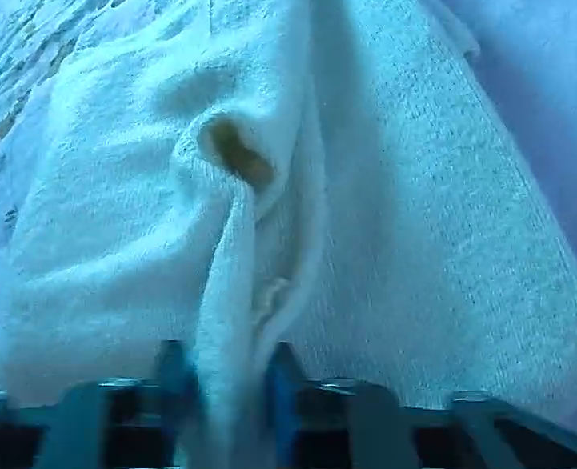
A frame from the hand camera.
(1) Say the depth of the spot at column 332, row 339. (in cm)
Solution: 14.8 cm
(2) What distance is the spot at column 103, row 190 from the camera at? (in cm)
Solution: 20.2 cm
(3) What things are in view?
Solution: A pale piece of fabric, dark gripper jaws, and a bluish surface with a patterned area in one corner.
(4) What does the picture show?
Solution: A pale, soft piece of fabric, possibly a garment, is pinched up into a fold between the dark jaws of a gripper over a bluish surface.
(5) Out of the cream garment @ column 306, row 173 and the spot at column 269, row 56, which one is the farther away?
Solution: the spot at column 269, row 56
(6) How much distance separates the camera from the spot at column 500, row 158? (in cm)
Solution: 15.0 cm
